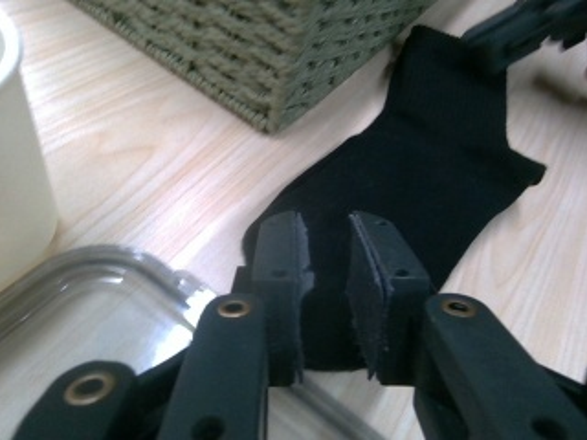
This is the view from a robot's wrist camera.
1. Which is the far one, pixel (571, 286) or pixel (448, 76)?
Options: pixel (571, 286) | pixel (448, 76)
pixel (448, 76)
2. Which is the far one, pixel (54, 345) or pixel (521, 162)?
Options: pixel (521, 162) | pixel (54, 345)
pixel (521, 162)
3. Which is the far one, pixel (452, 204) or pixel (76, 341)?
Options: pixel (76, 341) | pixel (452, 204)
pixel (452, 204)
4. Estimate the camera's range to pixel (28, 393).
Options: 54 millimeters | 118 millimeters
118 millimeters
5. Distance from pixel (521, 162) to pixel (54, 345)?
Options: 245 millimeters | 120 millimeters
245 millimeters
